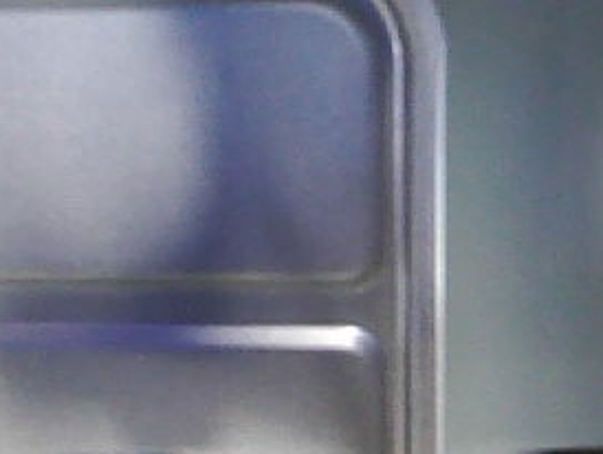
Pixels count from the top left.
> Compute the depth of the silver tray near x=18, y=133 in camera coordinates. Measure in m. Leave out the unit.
0.129
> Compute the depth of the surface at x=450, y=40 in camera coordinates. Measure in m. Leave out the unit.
0.128
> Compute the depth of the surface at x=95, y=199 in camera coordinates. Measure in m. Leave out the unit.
0.130
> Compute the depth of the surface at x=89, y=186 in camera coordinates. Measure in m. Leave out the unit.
0.129
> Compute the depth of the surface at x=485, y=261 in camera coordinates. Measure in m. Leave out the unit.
0.135
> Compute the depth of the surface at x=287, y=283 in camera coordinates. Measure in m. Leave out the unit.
0.129
